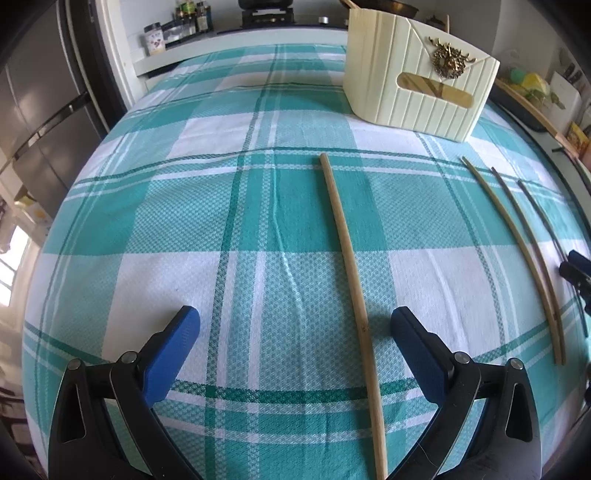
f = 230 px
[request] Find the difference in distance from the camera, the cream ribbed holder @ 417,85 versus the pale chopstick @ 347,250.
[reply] 2.8 centimetres.
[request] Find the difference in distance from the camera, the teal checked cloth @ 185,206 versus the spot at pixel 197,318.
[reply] 4.3 centimetres.
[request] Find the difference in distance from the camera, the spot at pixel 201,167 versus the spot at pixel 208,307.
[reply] 5.7 centimetres.
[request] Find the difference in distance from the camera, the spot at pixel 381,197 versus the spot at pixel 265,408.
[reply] 6.6 centimetres.
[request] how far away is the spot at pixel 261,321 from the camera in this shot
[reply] 10.9 centimetres.
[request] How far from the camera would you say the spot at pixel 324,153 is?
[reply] 17.4 centimetres.
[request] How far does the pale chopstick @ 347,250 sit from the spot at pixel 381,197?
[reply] 5.5 centimetres.
